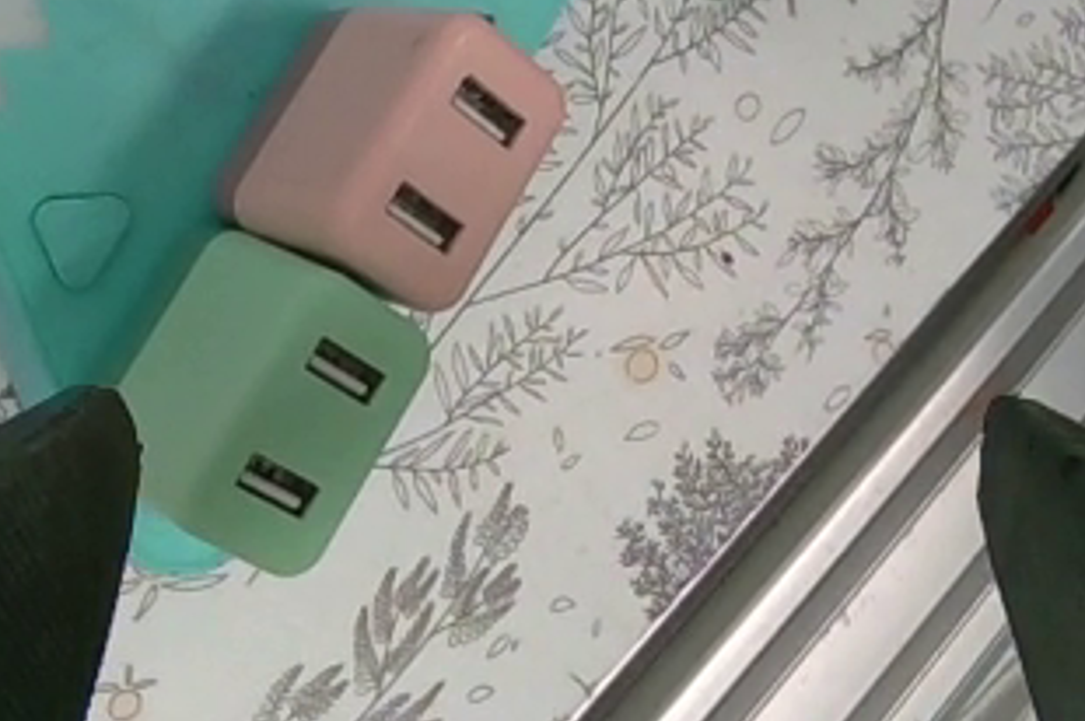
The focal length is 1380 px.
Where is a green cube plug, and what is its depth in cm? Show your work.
Location: (274, 404)
Edge pixels: (182, 532), (334, 272)
Size in pixels = √((334 - 182)² + (532 - 272)²) = 301 px
Physical size ≈ 4.0 cm
Depth = focal length · physical size / size in pixels = 1380 · 4.0 / 301 = 18.3 cm
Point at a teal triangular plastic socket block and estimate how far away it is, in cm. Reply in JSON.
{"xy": [33, 1], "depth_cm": 20.8}
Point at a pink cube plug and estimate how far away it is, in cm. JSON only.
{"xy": [397, 159], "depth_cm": 19.3}
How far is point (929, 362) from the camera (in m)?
0.329
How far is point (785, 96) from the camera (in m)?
0.311
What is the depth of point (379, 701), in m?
0.274
